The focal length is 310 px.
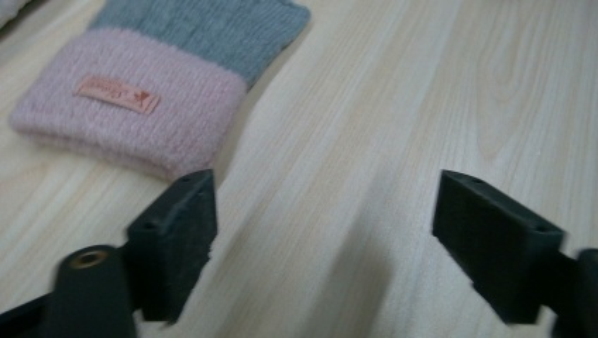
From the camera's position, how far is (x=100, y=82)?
12.7 centimetres

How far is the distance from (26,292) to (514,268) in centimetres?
15.4

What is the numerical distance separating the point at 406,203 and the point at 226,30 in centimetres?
13.0

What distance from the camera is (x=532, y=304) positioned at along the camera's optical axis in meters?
0.064

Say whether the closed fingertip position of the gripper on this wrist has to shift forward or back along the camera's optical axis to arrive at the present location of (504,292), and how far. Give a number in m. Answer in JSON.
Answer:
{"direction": "back", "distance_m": 0.046}

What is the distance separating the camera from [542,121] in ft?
0.506

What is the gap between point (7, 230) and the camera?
0.120 meters

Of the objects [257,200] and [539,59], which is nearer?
[257,200]

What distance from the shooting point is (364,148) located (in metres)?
0.143

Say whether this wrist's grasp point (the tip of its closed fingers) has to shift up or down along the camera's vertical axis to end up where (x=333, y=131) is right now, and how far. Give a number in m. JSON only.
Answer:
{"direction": "up", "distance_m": 0.025}

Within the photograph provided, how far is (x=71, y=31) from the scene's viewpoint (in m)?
0.165

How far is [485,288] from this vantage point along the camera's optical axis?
0.240 ft

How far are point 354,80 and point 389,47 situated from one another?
0.034 metres

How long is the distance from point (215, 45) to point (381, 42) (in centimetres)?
9.2

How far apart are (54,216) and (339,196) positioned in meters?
0.117

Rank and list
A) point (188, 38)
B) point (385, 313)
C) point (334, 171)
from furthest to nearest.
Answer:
1. point (188, 38)
2. point (334, 171)
3. point (385, 313)

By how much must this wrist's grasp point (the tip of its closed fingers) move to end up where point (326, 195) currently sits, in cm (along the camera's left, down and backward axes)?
(-0.2, 0.4, -1.9)

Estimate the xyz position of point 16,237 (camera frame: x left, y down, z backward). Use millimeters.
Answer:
(111, 27, -119)

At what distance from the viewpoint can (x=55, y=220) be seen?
0.400ft

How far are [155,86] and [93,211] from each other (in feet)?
0.190

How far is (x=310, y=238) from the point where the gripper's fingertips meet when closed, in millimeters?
24

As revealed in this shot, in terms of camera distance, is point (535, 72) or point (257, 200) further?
point (535, 72)

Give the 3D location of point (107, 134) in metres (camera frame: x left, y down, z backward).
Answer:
(0.075, -0.014, -0.120)

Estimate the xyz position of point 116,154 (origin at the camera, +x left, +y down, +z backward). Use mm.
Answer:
(75, -6, -124)

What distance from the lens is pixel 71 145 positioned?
0.127m

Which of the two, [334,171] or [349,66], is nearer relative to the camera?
[334,171]

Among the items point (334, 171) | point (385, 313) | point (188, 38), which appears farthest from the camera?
point (188, 38)
